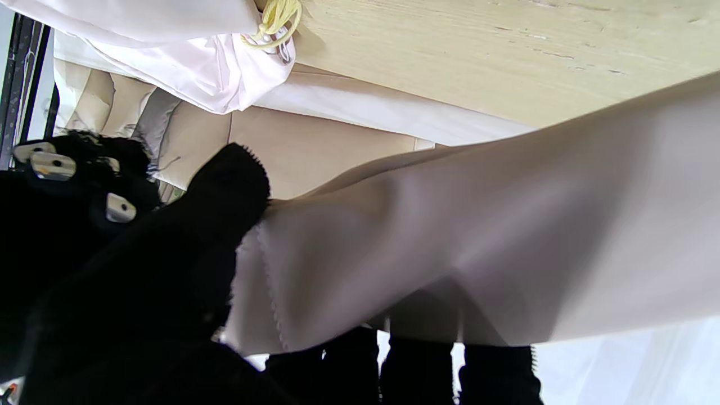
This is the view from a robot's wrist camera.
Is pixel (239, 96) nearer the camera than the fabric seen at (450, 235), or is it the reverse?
the fabric seen at (450, 235)

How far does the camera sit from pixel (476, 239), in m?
approx. 0.084 m

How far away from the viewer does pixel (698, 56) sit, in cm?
approx. 18.2 cm

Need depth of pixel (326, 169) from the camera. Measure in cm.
approx. 53.7 cm

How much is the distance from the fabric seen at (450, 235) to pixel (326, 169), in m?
approx. 0.463 m

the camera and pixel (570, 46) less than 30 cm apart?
yes

